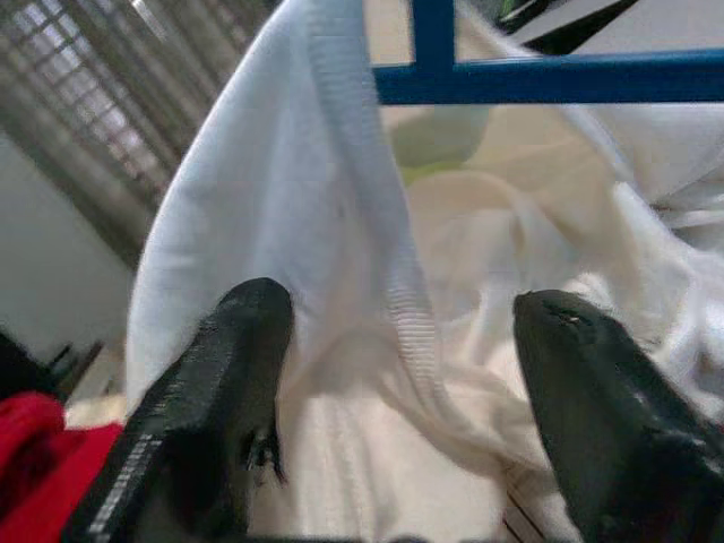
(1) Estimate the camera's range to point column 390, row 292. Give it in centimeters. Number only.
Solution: 11.1
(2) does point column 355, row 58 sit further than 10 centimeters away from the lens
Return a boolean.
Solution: false
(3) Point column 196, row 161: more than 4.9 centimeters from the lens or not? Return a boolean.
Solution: true
